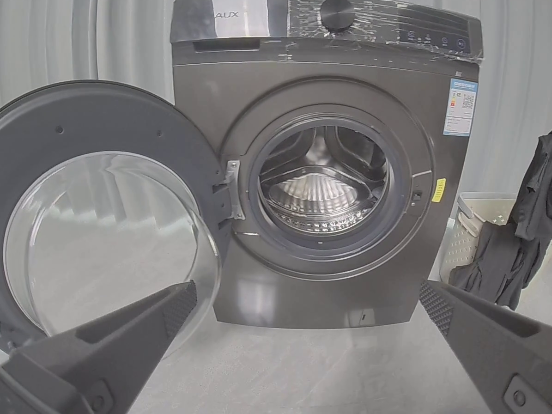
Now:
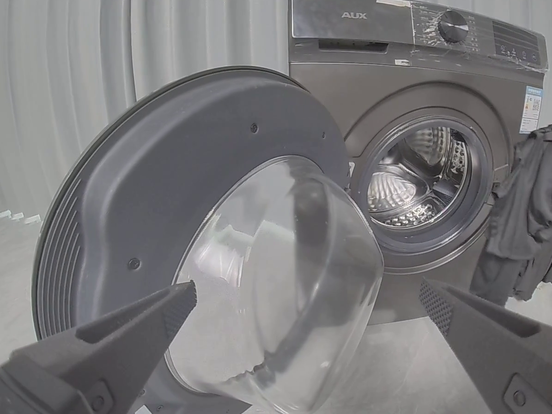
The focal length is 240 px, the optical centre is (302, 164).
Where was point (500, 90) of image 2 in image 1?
[411, 84]
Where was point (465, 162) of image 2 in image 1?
[386, 166]
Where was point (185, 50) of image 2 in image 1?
[141, 51]
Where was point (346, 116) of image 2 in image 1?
[224, 114]
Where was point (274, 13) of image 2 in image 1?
hidden
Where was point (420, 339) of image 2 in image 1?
[340, 351]
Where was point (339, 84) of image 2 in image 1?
[215, 83]
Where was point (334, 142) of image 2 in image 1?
[182, 139]
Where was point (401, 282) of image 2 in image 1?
[312, 289]
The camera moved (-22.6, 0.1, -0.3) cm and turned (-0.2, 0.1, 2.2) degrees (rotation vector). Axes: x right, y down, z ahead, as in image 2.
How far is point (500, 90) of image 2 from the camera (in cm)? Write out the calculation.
Same point in image 1: (411, 84)
Lens distortion: too large to triangulate
Depth by eye: about 40.5 cm
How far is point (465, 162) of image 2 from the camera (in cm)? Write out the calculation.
Same point in image 1: (386, 166)
Lens distortion: too large to triangulate
Depth by eye: about 51.5 cm
